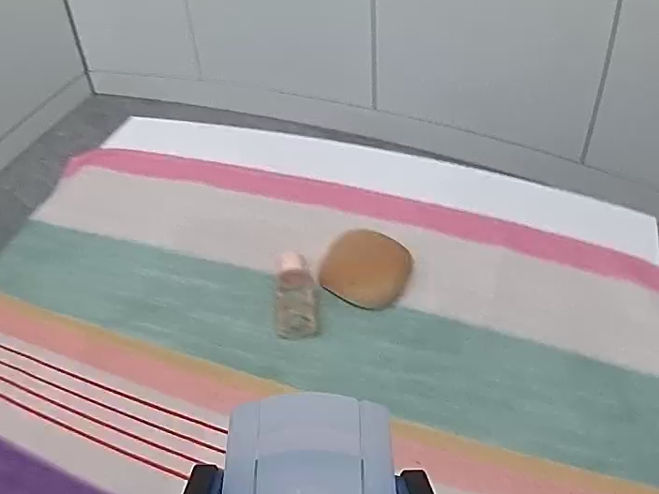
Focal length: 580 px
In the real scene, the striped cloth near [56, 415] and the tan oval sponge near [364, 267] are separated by nine inches, point to point.
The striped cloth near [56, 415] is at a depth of fourteen inches.
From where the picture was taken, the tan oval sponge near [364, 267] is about sixteen inches away.
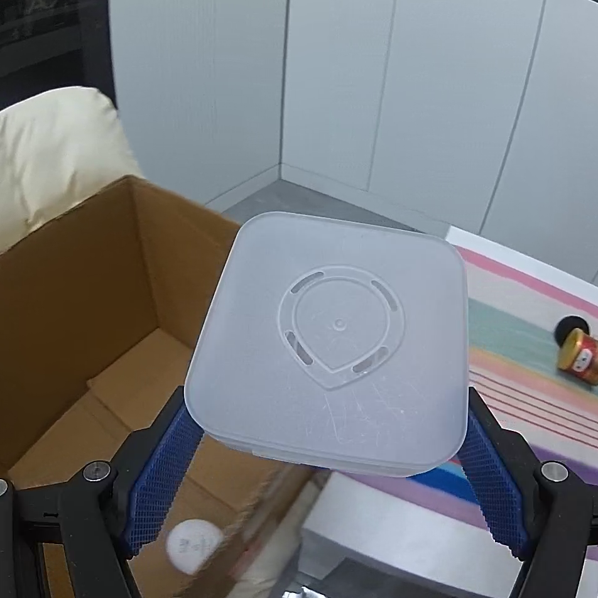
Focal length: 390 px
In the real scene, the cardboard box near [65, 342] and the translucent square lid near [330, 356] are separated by fourteen inches, point to point.
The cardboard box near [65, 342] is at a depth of thirteen inches.
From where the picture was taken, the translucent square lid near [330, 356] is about four inches away.
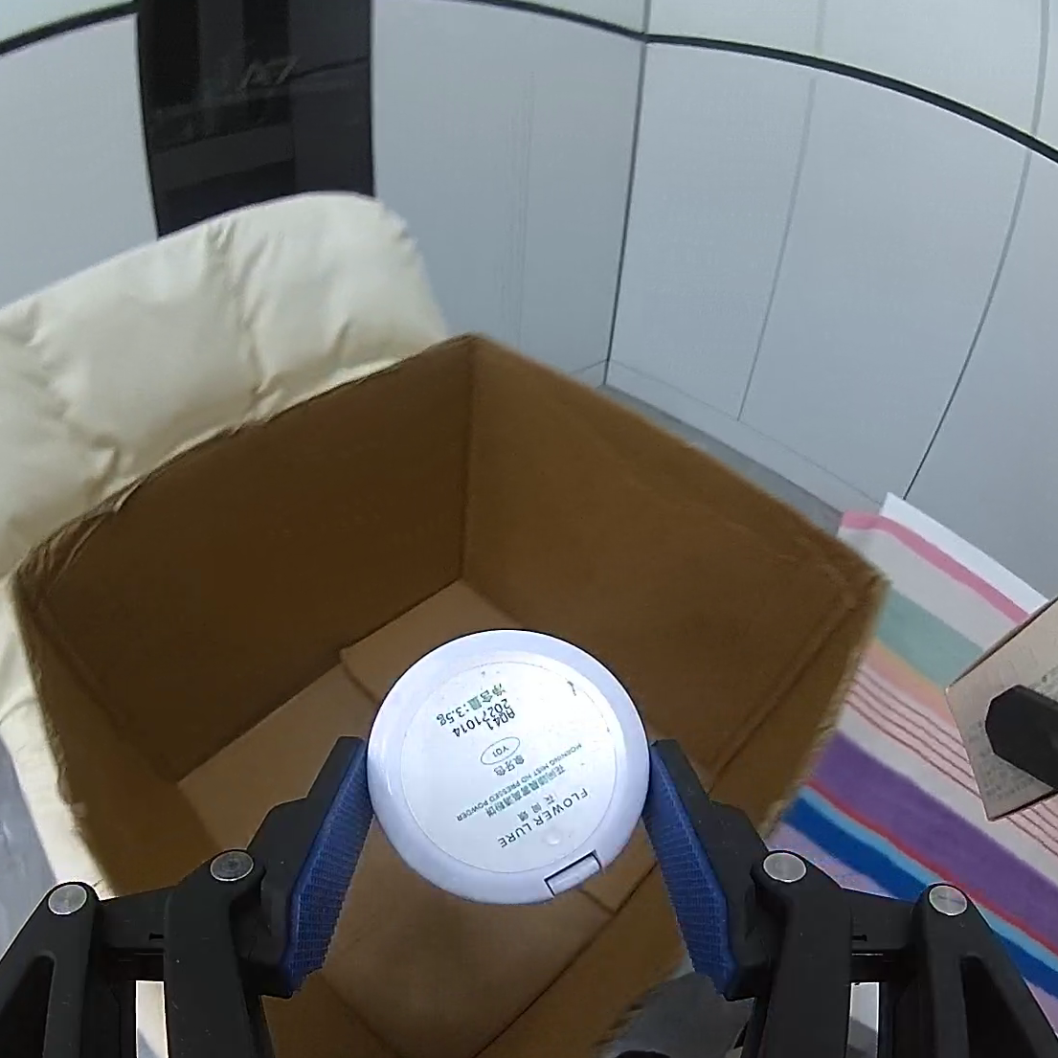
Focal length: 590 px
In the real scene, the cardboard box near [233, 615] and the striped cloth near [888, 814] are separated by seventeen inches, point to point.
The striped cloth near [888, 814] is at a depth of twelve inches.
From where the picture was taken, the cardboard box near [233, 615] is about twelve inches away.
